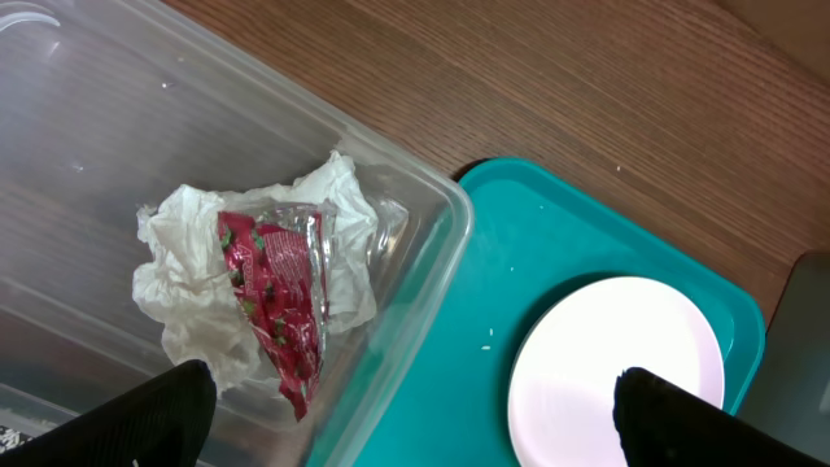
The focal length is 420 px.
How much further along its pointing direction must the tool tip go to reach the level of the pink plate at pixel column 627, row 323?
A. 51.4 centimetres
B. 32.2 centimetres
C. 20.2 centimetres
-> C. 20.2 centimetres
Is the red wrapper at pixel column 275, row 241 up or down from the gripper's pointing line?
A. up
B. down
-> B. down
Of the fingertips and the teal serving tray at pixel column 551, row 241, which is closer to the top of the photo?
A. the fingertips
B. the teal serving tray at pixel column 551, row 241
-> B. the teal serving tray at pixel column 551, row 241
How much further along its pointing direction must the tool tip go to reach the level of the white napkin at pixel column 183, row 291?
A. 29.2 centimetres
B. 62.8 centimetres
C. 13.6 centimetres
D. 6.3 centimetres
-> C. 13.6 centimetres
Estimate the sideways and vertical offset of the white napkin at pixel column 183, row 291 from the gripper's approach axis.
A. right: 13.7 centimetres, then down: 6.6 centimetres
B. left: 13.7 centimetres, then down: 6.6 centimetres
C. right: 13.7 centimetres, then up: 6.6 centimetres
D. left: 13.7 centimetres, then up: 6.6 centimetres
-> B. left: 13.7 centimetres, then down: 6.6 centimetres
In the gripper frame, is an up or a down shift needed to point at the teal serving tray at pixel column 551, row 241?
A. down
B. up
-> A. down
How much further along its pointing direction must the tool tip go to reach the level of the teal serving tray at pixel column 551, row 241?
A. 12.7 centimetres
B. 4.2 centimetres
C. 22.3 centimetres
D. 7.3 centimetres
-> C. 22.3 centimetres
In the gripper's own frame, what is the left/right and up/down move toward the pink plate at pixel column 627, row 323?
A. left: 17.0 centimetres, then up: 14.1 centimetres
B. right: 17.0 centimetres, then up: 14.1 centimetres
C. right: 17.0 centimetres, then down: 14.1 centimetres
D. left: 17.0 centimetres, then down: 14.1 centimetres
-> C. right: 17.0 centimetres, then down: 14.1 centimetres
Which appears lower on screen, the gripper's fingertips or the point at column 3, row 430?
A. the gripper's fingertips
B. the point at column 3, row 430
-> B. the point at column 3, row 430
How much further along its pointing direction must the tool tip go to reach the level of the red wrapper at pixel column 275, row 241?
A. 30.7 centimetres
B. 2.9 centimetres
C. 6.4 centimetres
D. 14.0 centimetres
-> D. 14.0 centimetres
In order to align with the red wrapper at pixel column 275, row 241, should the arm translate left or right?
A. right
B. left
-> B. left
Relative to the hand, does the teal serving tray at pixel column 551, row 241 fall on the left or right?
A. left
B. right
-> B. right
